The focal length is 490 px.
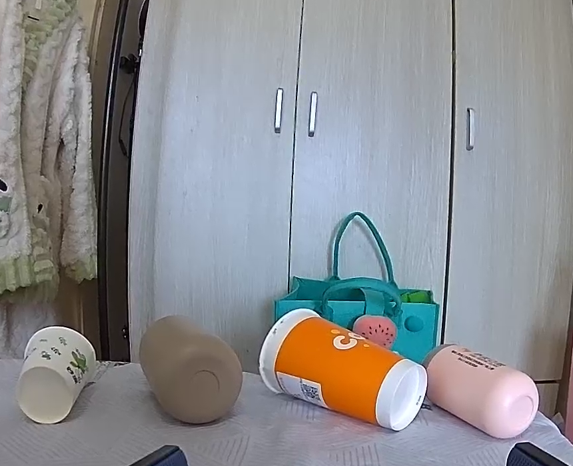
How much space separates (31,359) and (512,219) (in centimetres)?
103.6

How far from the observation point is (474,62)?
3.533 feet

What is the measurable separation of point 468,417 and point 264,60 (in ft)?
2.939

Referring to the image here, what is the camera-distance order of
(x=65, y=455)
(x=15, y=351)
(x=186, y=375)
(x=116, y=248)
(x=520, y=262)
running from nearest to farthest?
(x=65, y=455) < (x=186, y=375) < (x=15, y=351) < (x=520, y=262) < (x=116, y=248)

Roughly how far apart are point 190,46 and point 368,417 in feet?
3.060

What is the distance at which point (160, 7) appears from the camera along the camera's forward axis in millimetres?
1051

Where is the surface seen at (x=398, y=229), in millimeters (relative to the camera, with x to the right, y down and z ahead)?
(242, -10, 1066)

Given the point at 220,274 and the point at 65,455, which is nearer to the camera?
the point at 65,455

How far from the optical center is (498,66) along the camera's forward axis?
1079mm

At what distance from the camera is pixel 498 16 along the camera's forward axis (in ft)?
3.545

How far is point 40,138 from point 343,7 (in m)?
0.705

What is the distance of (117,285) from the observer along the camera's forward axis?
4.142 ft

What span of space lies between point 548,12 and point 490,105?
0.353m

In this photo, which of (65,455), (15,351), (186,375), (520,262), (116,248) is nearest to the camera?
(65,455)

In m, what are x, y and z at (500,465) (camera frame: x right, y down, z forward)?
(0.155, 0.165, 0.307)

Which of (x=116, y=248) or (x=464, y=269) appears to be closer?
(x=464, y=269)

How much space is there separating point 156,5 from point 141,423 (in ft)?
3.231

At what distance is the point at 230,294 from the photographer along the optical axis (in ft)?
3.450

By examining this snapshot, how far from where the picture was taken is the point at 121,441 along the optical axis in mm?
337

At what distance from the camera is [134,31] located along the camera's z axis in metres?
1.348

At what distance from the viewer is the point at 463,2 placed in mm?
1077

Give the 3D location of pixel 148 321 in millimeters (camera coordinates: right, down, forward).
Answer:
(-303, 182, 1044)
